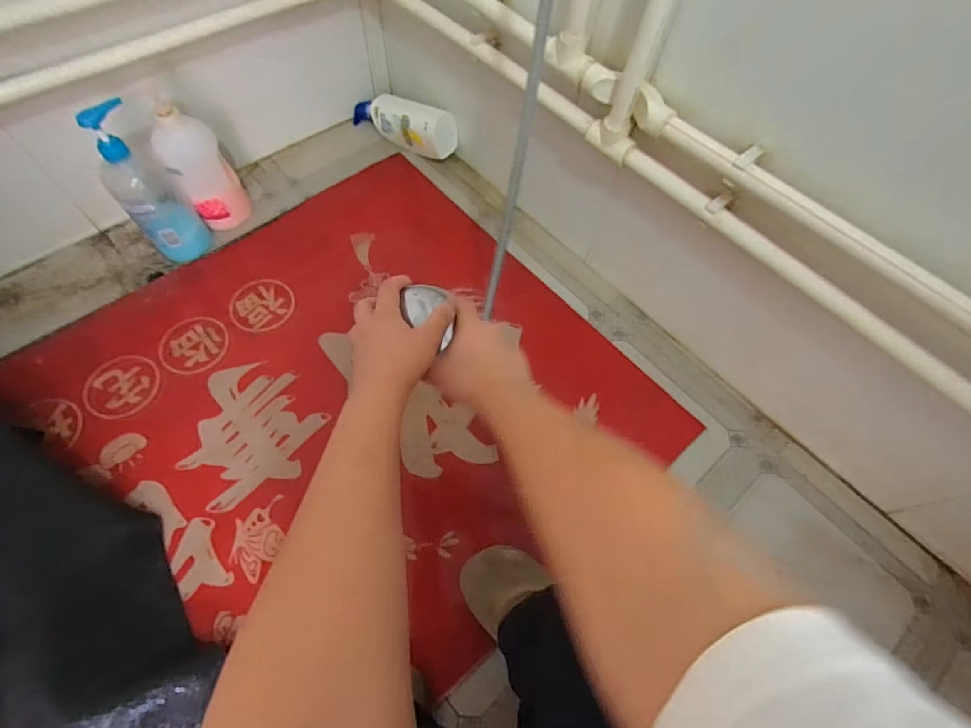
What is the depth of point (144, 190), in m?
0.729
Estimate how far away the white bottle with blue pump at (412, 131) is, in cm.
99.5
